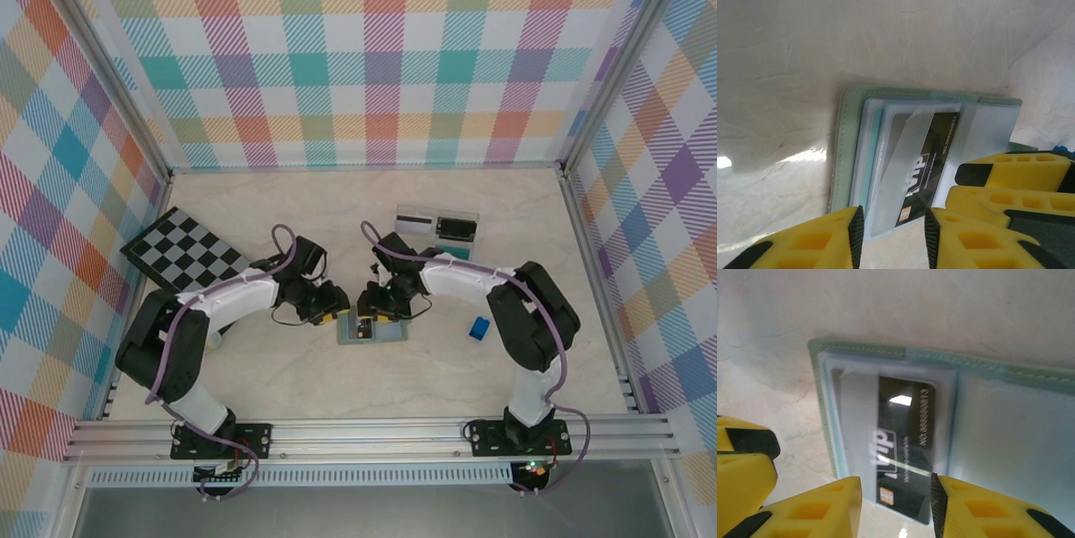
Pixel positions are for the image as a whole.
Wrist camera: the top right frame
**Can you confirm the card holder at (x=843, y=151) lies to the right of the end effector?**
no

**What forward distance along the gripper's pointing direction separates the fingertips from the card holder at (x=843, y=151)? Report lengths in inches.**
about 1.3 in

